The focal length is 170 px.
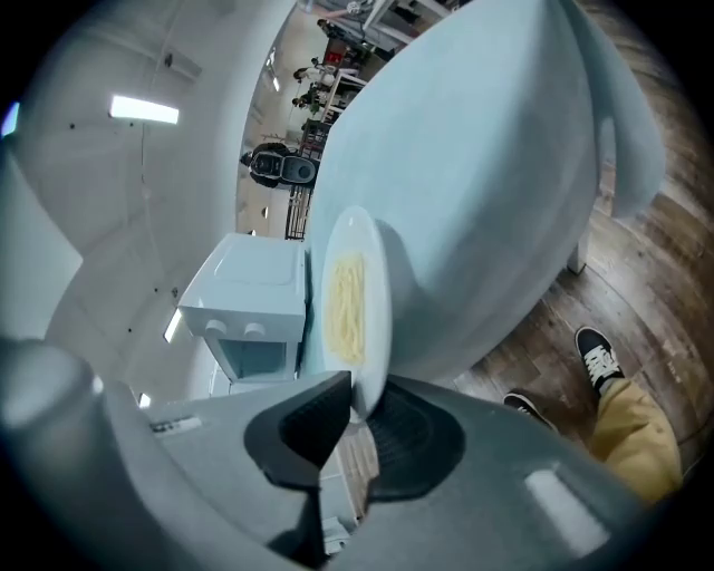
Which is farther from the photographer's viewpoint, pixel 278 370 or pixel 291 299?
pixel 278 370

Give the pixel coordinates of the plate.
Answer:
(377, 307)

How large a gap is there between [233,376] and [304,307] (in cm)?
43.9

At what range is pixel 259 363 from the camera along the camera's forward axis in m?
0.56

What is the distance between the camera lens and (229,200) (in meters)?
2.79

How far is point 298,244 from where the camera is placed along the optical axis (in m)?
0.49

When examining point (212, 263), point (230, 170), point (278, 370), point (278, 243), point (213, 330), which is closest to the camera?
point (213, 330)

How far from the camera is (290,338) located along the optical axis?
33.4 cm

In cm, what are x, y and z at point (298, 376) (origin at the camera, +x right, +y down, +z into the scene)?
(-22.7, 33.8, 56.9)

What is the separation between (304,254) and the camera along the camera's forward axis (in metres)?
0.46

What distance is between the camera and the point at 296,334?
13.00 inches

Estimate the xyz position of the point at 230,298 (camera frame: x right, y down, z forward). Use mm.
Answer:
(-235, 21, 264)

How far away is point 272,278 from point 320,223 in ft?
0.55

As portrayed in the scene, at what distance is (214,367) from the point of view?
2713 mm

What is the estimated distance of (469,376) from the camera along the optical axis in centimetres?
71.1

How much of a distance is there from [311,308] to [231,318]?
0.528 feet

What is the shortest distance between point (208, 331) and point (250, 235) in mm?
309
